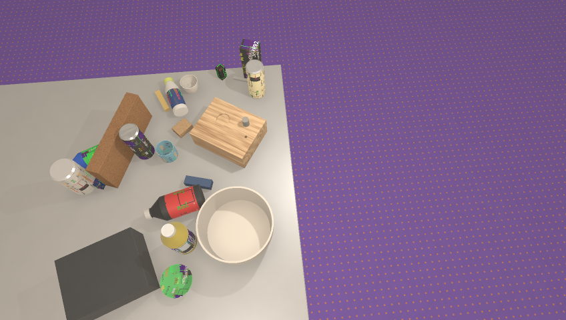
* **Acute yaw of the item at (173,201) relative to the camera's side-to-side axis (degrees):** 20°
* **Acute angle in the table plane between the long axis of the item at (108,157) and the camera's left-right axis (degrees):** 76°
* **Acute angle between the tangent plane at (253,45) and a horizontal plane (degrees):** 1°
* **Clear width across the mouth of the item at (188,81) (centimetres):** 5 centimeters
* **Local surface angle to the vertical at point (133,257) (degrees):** 90°
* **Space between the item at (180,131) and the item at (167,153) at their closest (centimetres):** 4 centimeters
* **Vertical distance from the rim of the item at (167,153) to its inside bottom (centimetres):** 4 centimeters
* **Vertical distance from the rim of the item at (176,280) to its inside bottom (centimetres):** 2 centimeters
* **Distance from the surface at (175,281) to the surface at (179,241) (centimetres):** 14 centimeters
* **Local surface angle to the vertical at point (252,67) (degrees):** 90°
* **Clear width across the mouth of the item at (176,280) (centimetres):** 8 centimeters
